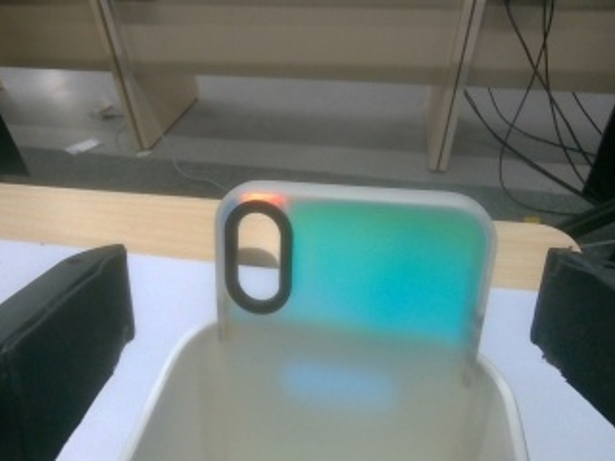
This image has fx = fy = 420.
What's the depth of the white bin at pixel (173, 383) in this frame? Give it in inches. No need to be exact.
5 inches
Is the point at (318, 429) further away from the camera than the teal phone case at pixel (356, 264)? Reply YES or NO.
YES
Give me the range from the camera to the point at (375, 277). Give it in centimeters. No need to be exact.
12 centimeters
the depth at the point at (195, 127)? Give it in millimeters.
1903 millimeters
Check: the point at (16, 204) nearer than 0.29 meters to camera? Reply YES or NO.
NO
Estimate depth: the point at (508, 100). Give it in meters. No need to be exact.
1.97 meters
